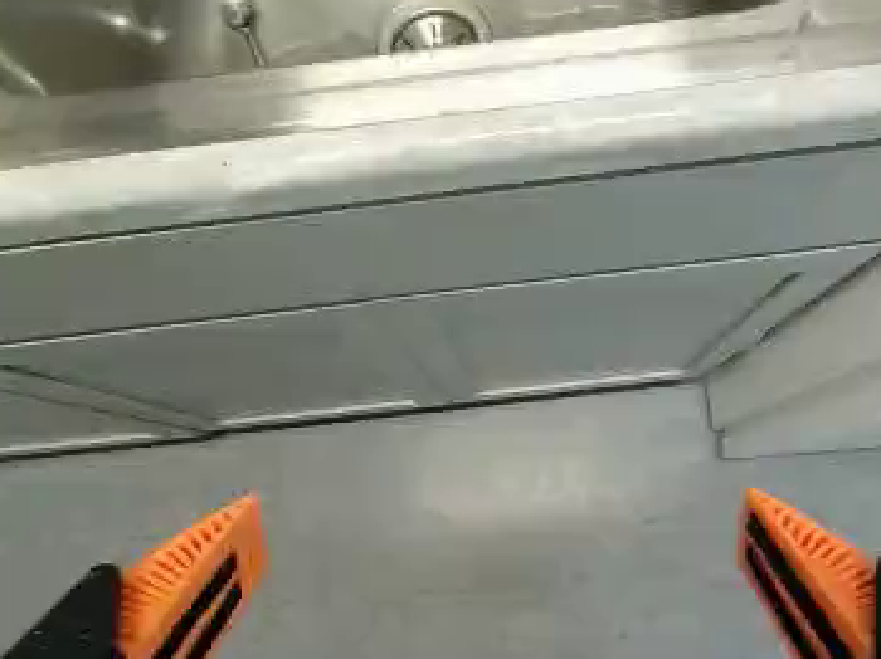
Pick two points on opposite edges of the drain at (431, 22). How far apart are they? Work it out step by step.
Actual size ≈ 9.7 cm
Endpoints: (383, 29), (480, 15)
Apparent size = sqrt((480 - 383)^2 + (29 - 15)^2) = 98 px
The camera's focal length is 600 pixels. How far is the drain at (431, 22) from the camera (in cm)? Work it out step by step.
Distance = focal length * actual size / apparent size = 600 * 9.7 / 98 = 59.4 cm
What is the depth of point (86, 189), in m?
0.330
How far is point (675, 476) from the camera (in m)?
1.145
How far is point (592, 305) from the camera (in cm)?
60.0
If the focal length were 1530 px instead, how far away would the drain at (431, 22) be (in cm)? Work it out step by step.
Distance = focal length * actual size / apparent size = 1530 * 9.7 / 98 = 151.4 cm
